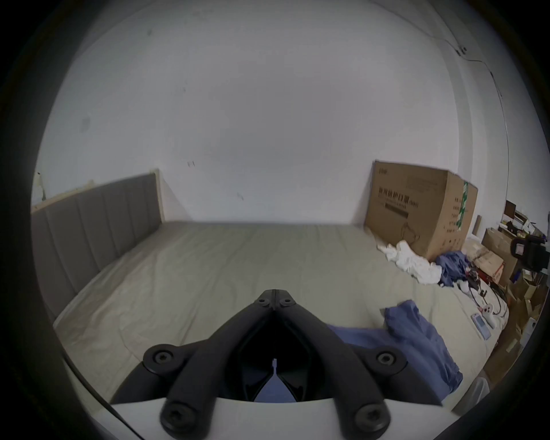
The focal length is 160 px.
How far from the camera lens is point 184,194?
3.210ft

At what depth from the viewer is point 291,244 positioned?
2.590 feet

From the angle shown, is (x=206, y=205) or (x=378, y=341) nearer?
(x=378, y=341)

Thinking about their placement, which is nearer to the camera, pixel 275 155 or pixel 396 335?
pixel 396 335

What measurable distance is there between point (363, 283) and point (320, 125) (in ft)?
2.97

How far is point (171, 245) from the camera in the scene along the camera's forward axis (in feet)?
2.30

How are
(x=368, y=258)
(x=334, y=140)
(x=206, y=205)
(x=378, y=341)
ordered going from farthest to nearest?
(x=206, y=205) > (x=334, y=140) > (x=368, y=258) > (x=378, y=341)

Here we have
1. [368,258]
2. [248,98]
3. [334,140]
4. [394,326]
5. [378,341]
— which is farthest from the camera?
[334,140]

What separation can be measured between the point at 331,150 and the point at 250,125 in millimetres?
535

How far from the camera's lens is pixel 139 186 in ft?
2.33

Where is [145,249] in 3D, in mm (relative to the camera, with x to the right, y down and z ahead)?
(-639, 145, 629)

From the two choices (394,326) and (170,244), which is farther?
(170,244)

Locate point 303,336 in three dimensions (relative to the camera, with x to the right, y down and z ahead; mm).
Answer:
(13, 52, 60)

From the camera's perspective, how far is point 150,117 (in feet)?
2.48

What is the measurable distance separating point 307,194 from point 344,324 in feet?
2.67

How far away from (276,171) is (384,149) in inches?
32.53

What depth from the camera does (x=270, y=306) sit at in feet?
0.28

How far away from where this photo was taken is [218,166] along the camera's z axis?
93.5 centimetres

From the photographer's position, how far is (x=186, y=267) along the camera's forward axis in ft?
1.82

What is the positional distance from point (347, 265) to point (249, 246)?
0.45 meters

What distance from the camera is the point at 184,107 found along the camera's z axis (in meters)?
0.78

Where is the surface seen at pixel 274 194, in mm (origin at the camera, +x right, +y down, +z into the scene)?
(-5, -166, 1020)

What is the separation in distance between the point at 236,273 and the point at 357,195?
957 mm
